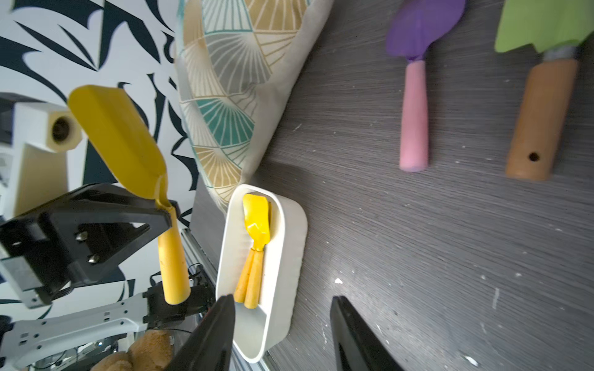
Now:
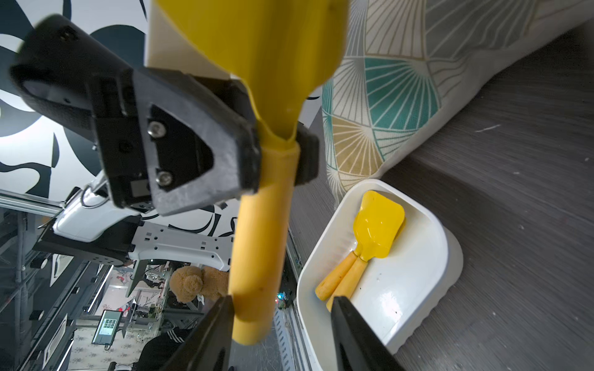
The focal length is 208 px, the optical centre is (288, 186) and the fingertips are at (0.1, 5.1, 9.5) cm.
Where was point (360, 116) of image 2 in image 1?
[209, 141]
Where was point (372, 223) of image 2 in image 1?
[255, 218]
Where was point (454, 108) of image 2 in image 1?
[270, 119]
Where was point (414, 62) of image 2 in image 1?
[222, 98]
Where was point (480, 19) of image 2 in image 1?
[243, 68]
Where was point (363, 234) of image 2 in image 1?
[254, 230]
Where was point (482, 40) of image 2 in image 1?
[250, 79]
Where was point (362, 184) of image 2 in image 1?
[237, 191]
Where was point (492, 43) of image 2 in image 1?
[258, 80]
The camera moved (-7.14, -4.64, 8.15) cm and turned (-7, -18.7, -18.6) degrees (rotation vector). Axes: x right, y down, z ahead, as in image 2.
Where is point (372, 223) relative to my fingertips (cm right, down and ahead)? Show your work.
In image 1: (255, 218)
Lens distortion: small
Corrected for the turn = (255, 218) rotated by (7, 18.7, 18.6) degrees = (318, 191)
Parallax in x = 318 − 372 = -54 px
Pixels from centre = 318 − 288 = 30 px
Depth = (focal length × move right − pixels from centre × move ahead) / parallax = (208 × (-7.14) − 30 × 8.15) / (-54) = (-1485.12 − 244.5) / (-54) = -1729.62 / (-54) = 32.0 cm
Right of the camera ≈ 12.9 cm
Down from the camera ≈ 5.3 cm
From the fingertips = (right, down, depth) − fingertips = (12.9, 5.3, 32.0) − (0.1, 5.1, 9.5) = (12.8, 0.2, 22.5) cm
Between the fingers? no
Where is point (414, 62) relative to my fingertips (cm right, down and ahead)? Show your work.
In image 1: (222, 98)
Lens distortion: small
Corrected for the turn = (222, 98) rotated by (7, 18.7, 18.6) degrees = (325, 63)
Parallax in x = 325 − 414 = -89 px
Pixels from centre = 325 − 288 = 37 px
Depth = (focal length × move right − pixels from centre × move ahead) / parallax = (208 × (-7.14) − 37 × 8.15) / (-89) = (-1485.12 − 301.55) / (-89) = -1786.67 / (-89) = 20.1 cm
Right of the camera ≈ 12.2 cm
Down from the camera ≈ -11.2 cm
From the fingertips = (right, down, depth) − fingertips = (12.2, -11.2, 20.1) − (0.1, 5.1, 9.5) = (12.1, -16.3, 10.6) cm
Between the fingers? no
